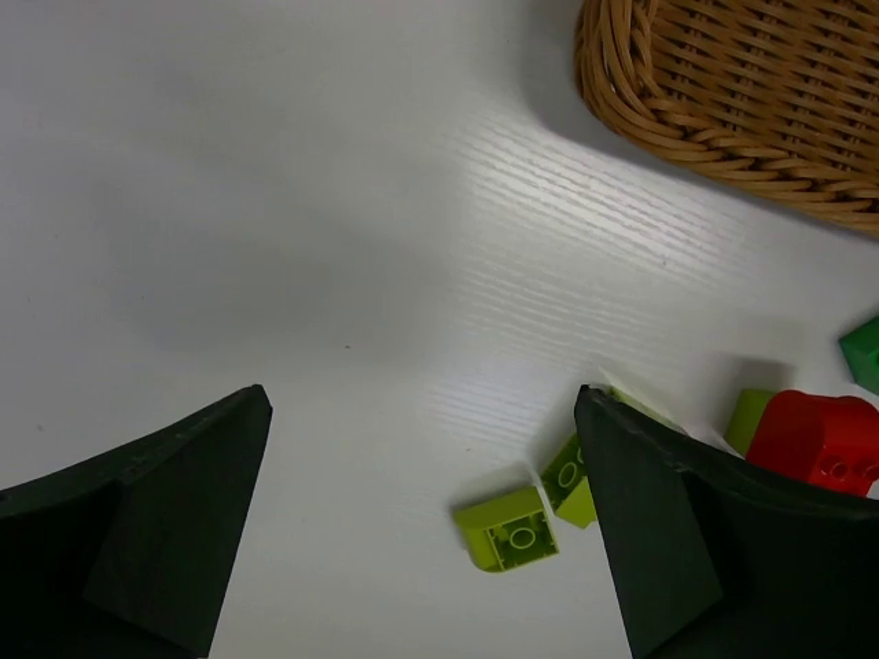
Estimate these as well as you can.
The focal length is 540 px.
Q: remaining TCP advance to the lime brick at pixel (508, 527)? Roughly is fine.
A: 18 millimetres
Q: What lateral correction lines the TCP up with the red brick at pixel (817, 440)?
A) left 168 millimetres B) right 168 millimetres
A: B
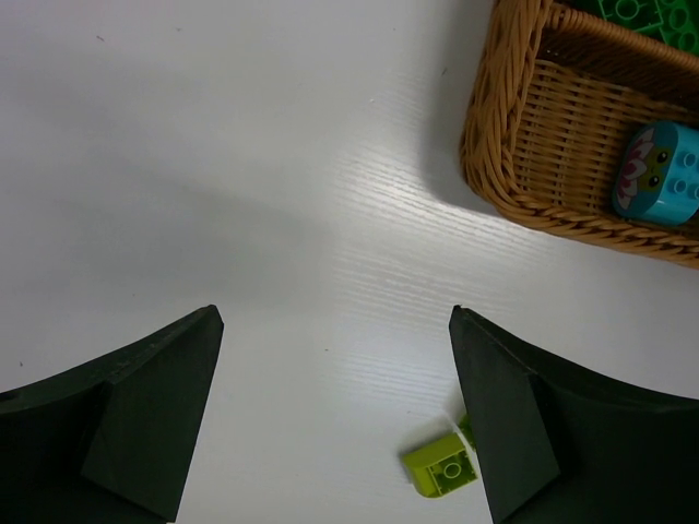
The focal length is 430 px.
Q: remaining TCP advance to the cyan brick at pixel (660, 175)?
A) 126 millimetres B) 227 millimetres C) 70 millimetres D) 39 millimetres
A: A
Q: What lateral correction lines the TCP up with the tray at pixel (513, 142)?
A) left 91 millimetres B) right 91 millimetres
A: B
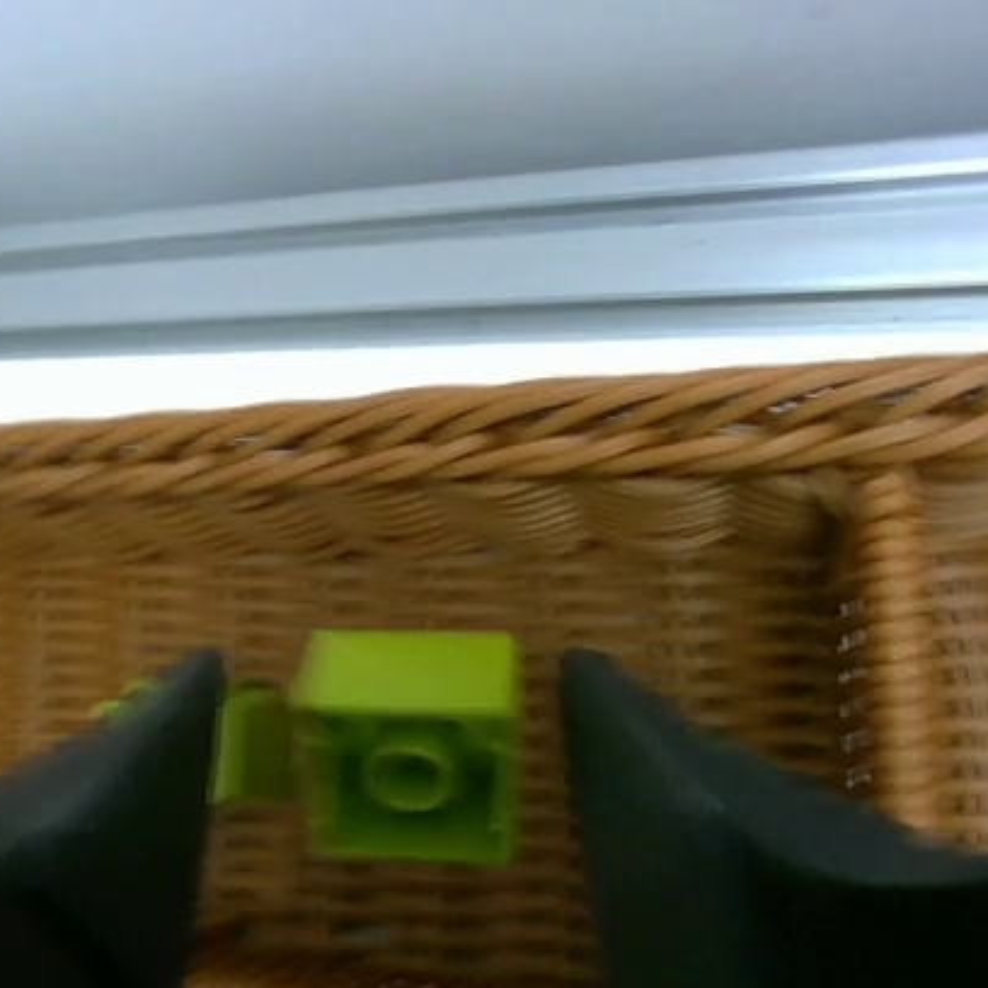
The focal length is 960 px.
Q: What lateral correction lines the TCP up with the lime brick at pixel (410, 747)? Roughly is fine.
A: right 3 millimetres
